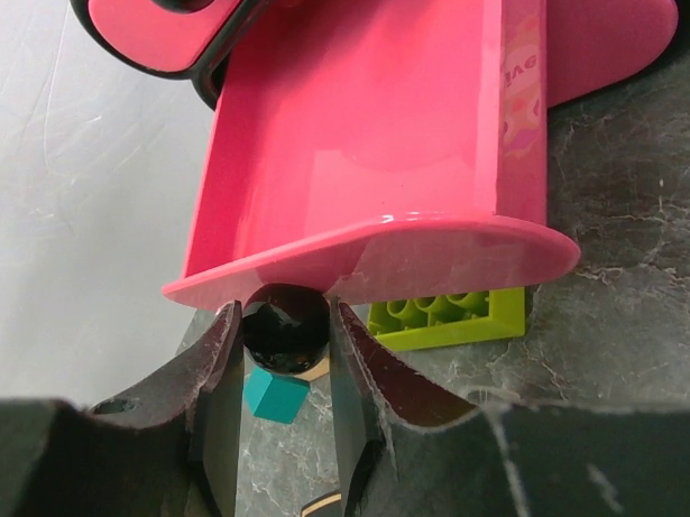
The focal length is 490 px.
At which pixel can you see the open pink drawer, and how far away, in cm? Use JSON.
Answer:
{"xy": [359, 134], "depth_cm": 18.8}

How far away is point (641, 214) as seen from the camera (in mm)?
166

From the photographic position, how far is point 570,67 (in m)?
0.177

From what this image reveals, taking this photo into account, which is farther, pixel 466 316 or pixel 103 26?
pixel 103 26

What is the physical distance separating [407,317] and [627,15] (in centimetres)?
12.4

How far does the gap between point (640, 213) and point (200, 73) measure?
0.192m

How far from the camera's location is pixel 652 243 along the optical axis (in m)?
0.161

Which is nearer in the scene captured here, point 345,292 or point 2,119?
point 345,292

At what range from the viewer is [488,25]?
0.348 ft

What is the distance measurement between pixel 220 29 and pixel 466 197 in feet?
0.436

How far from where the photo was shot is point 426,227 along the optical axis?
0.102 m

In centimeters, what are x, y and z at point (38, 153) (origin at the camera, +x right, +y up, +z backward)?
(-29.6, 10.2, -43.8)

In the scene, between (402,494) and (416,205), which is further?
(416,205)

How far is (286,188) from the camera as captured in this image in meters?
0.222

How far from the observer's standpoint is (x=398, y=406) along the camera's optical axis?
0.074 metres

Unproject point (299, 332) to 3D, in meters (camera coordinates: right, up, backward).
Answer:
(-0.014, -0.022, -0.141)

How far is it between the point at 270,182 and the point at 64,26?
1.107 feet

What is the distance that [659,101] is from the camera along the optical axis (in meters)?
0.177
